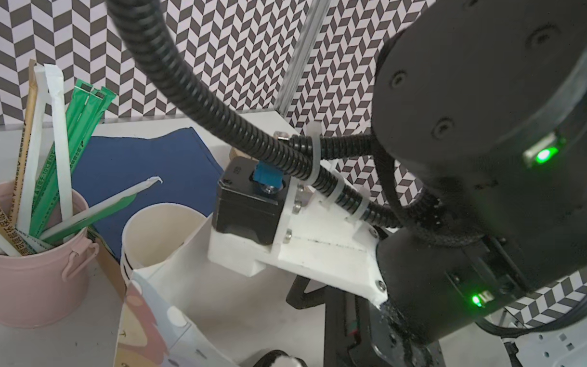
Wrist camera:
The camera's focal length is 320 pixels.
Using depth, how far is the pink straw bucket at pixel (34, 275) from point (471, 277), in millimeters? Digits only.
358
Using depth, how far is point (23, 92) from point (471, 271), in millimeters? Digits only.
650
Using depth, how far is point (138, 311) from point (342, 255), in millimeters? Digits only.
93
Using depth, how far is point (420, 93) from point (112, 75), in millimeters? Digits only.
647
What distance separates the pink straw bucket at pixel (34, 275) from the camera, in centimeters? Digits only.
29.5
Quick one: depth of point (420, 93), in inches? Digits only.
3.7
